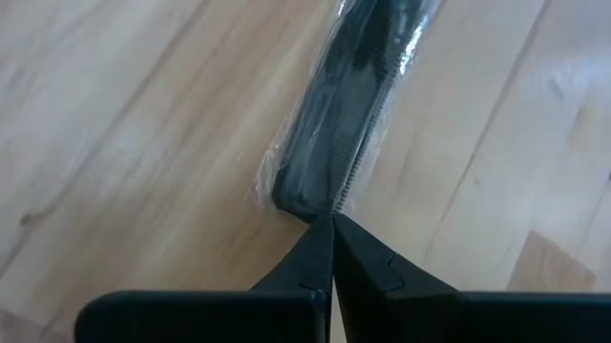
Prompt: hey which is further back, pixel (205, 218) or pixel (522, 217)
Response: Pixel (522, 217)

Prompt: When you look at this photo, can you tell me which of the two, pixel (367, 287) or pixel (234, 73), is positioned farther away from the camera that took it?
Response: Pixel (234, 73)

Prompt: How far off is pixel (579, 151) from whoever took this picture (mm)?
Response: 150 millimeters

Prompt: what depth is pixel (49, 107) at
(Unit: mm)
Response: 92 millimeters

